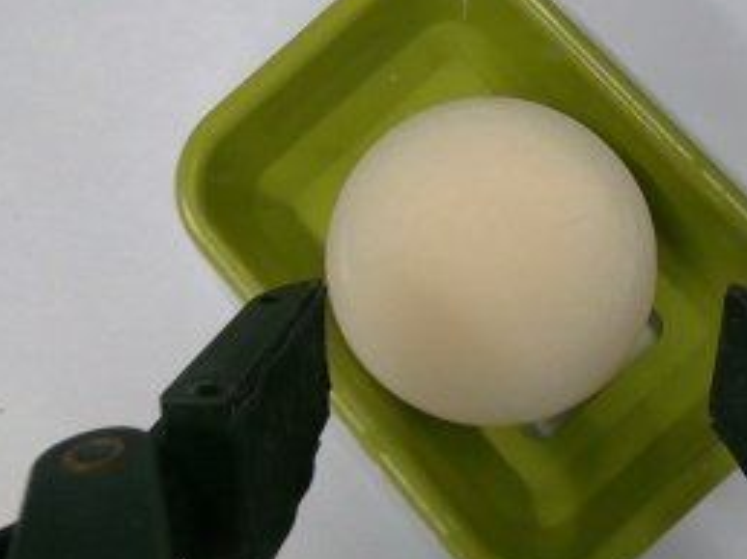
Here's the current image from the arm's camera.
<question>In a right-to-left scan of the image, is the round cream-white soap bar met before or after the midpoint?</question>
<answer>Before</answer>
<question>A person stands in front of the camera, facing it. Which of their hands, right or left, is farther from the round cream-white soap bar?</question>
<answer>Right</answer>
